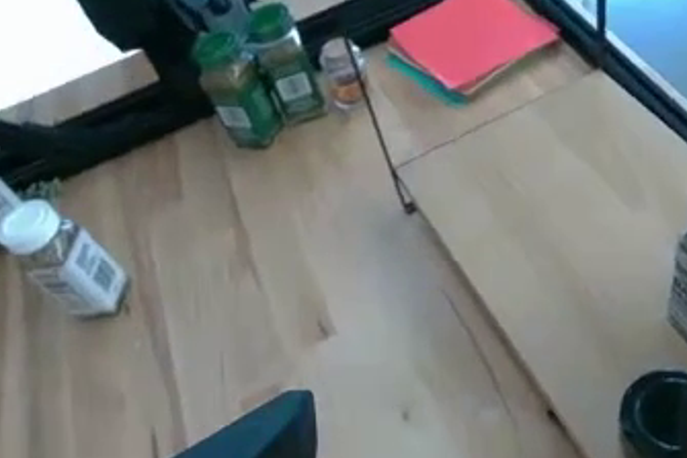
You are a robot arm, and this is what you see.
Turned upside down by a half turn, would the image show the green-lidded jar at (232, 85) in its left half? no
Would shoving the green-lidded jar leftward bring it closer to the middle of the picture? no
